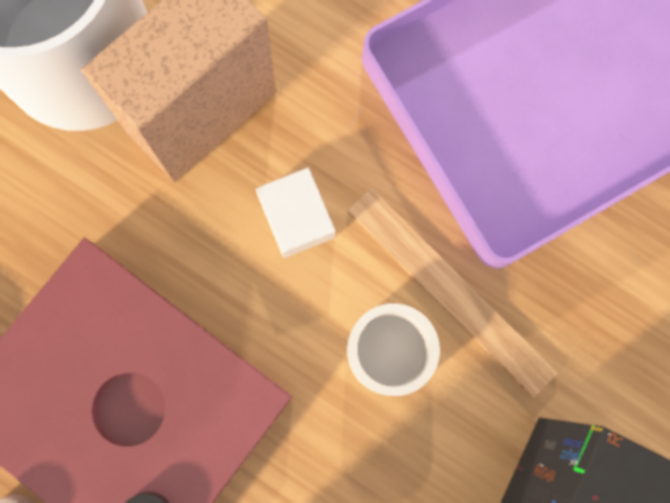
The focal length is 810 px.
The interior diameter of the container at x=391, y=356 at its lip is 0.028 m.
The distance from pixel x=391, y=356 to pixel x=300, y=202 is 0.070 m.
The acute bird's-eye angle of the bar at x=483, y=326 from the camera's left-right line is 46°.
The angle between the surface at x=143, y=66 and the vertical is 90°.
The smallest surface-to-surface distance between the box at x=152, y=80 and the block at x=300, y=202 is 0.027 m.
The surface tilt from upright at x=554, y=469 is 0°.
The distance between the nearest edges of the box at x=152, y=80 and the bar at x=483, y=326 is 0.056 m.
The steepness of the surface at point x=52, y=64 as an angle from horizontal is 90°.
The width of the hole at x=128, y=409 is 0.027 m.
